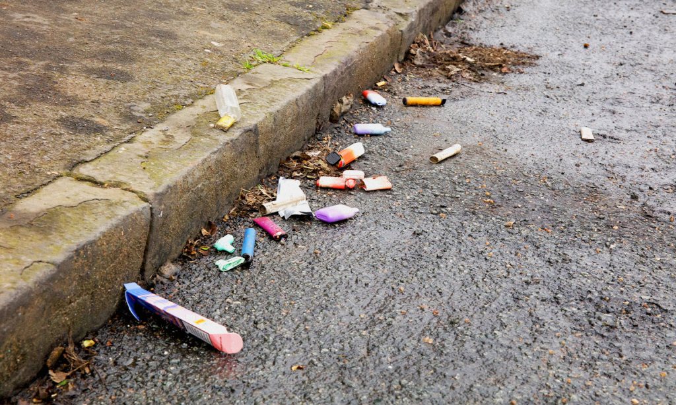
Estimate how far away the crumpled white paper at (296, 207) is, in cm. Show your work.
Opposite edges: (286, 178), (286, 219)
Physical size ≈ 18.6 cm
Size in the image = 219 - 178 = 41 px
Focal length ≈ 610 px
Distance = focal length × physical size / size in the image = 610 × 18.6 / 41 = 276.7 cm
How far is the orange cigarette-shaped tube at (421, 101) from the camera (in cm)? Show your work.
Opposite edges: (402, 101), (445, 101)
Physical size ≈ 27.9 cm
Size in the image = 445 - 402 = 43 px
Distance = focal length × physical size / size in the image = 610 × 27.9 / 43 = 395.8 cm
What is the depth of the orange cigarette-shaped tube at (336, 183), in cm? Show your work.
Opposite edges: (316, 181), (356, 184)
Physical size ≈ 19.0 cm
Size in the image = √((356 - 316)² + (184 - 181)²) = 40 px
Distance = focal length × physical size / size in the image = 610 × 19.0 / 40 = 289.8 cm
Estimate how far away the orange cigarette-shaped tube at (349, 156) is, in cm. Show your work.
Opposite edges: (337, 165), (365, 149)
Physical size ≈ 16.5 cm
Size in the image = √((365 - 337)² + (165 - 149)²) = 32 px
Distance = focal length × physical size / size in the image = 610 × 16.5 / 32 = 314.5 cm
